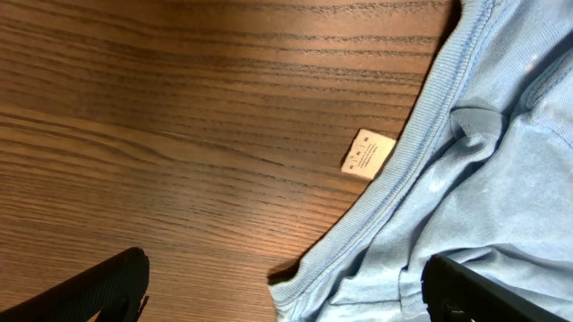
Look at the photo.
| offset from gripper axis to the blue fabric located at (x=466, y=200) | right 4.1 inches and down 0.8 inches |
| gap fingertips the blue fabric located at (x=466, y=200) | 4.9 inches |
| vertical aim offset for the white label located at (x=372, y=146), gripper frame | up 0.4 inches |
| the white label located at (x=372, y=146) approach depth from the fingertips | 3.0 inches |
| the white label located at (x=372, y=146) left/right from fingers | right 1.9 inches |
